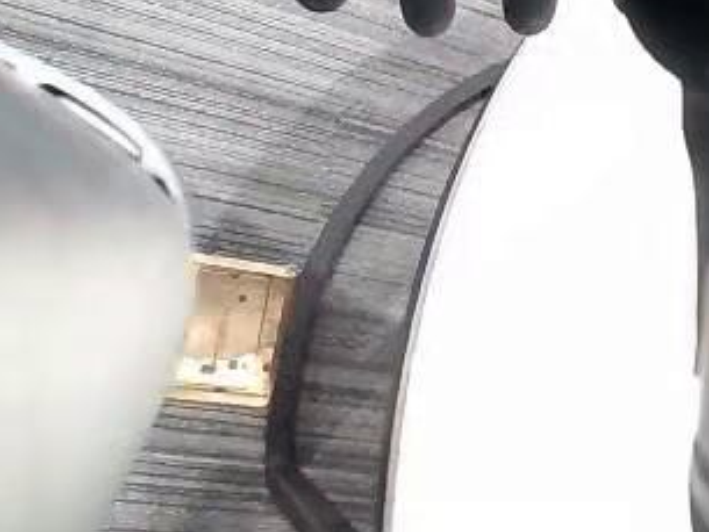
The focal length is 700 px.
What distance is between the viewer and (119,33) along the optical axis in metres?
0.576

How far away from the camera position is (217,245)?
0.570m

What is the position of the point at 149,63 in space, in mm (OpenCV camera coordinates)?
(-156, -159, 577)

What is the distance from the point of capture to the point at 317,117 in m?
0.594

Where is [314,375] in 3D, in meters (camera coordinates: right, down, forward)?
(-0.027, 0.081, 0.566)

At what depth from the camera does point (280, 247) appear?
57.6 centimetres

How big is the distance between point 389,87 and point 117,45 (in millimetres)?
211

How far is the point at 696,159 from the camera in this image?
6.6cm

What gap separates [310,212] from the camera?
58.3cm

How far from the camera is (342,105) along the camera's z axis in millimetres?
598

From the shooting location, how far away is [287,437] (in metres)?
0.554

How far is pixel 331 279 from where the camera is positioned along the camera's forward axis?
0.578m

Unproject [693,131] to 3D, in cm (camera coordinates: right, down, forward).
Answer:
(3.4, -1.3, 6.4)

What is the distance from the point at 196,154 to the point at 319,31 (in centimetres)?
14.7

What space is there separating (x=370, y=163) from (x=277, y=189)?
3.07 inches

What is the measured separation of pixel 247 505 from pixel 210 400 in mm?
79
